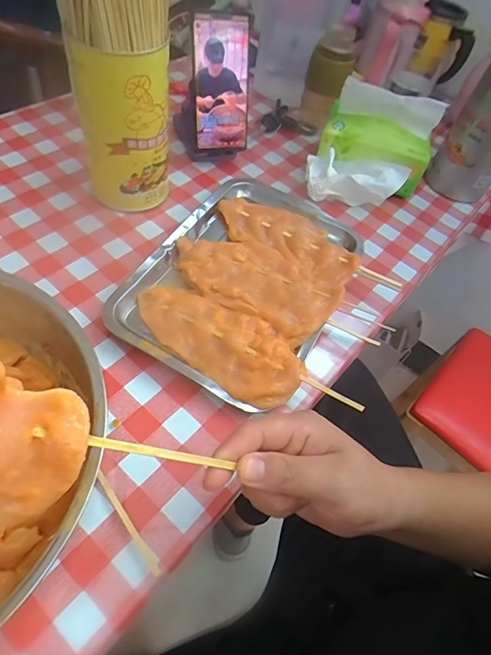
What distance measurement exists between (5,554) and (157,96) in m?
0.424

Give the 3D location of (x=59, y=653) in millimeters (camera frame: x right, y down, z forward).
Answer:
(-123, 216, 276)

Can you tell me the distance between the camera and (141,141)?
45.4 centimetres

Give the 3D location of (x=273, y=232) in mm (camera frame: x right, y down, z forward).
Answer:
(34, -115, 502)

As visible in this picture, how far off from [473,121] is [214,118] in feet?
1.012

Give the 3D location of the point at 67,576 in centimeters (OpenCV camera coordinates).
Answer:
(-12.8, 17.9, 30.0)

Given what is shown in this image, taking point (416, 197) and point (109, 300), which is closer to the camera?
point (109, 300)

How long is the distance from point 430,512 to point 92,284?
1.259 ft

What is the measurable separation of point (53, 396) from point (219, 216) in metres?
0.375

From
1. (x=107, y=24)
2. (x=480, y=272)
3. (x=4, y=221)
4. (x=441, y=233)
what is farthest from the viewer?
(x=480, y=272)

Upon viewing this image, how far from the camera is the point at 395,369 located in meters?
1.142

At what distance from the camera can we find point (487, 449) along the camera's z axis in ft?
2.363

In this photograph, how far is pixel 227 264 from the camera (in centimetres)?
45.2

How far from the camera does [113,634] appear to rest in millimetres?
287

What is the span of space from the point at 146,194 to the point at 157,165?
0.039m

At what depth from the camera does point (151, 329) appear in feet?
1.387

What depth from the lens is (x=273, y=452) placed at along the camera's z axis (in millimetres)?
272

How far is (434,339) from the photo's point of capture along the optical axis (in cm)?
103.3

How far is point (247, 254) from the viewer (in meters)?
0.469

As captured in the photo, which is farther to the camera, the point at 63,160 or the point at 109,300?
the point at 63,160

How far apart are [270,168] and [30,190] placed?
0.316 meters

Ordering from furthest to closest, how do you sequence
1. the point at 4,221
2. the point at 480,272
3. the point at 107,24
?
the point at 480,272, the point at 4,221, the point at 107,24

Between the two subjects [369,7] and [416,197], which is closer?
[416,197]
